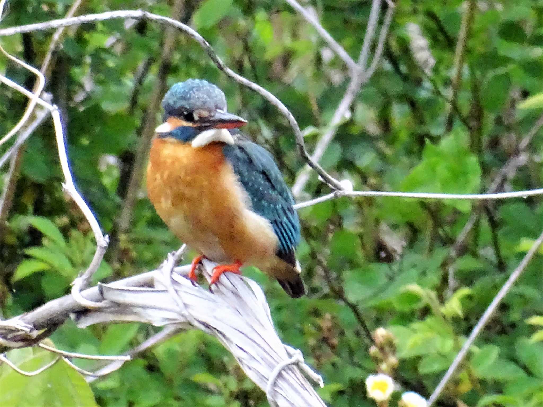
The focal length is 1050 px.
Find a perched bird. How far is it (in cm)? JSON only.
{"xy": [222, 188], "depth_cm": 54.9}
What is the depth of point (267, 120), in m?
0.722
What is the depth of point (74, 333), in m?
0.588
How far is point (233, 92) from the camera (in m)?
0.710
